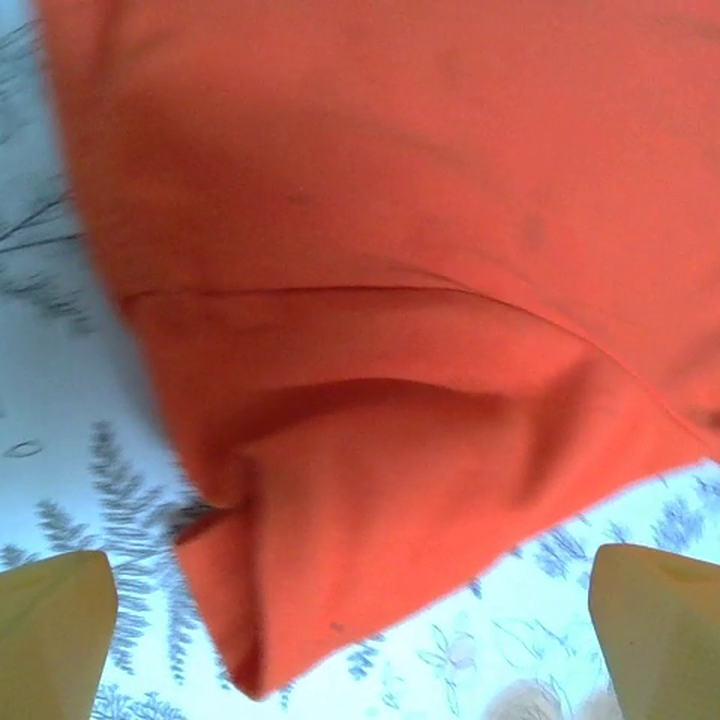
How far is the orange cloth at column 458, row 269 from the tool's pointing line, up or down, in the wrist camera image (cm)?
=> Up 2.0 centimeters.
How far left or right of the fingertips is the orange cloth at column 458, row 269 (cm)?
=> Right 3.3 centimeters.
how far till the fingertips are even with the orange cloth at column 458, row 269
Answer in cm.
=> 9.9 centimeters.
